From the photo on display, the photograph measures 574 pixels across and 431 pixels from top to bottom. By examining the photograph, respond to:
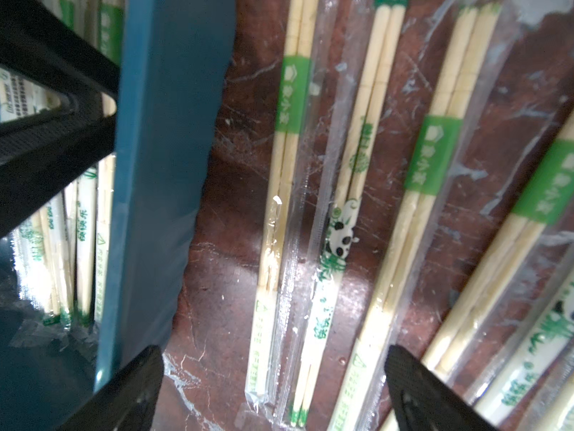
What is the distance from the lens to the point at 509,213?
101 mm

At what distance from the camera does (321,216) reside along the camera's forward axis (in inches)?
4.49

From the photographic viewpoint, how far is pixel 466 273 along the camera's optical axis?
0.109 m

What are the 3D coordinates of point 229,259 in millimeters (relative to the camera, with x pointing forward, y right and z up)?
(131, -32, -22)

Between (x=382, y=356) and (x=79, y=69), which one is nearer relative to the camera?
(x=79, y=69)

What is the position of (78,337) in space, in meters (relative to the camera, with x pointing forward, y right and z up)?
(0.148, -0.135, -0.074)

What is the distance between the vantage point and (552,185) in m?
0.091

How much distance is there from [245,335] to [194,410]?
7.7 centimetres

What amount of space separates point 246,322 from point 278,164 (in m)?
0.087

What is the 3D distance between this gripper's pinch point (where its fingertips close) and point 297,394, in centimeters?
6.5

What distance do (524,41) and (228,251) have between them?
14.1 cm

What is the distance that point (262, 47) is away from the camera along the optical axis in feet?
0.338

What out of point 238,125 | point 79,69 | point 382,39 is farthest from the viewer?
point 238,125

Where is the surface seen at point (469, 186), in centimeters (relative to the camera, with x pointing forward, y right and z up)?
(10.1, 7.2, 1.1)

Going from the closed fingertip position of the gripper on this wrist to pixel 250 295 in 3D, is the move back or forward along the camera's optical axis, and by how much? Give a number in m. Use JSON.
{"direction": "forward", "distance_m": 0.039}

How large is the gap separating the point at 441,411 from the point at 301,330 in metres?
0.073

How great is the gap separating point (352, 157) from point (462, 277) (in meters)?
0.069

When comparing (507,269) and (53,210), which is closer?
(507,269)

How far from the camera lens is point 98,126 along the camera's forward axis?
0.081m

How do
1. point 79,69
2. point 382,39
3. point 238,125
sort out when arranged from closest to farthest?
1. point 79,69
2. point 382,39
3. point 238,125

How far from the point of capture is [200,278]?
0.137 m

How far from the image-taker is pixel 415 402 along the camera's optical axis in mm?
80

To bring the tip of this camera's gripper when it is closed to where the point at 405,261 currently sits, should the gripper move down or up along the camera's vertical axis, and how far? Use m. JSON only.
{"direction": "up", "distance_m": 0.032}

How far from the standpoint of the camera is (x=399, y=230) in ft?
0.347

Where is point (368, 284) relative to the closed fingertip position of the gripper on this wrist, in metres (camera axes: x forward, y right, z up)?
(0.025, 0.044, 0.020)

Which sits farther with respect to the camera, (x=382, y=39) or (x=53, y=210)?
(x=53, y=210)

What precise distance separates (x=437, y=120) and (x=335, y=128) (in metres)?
0.037
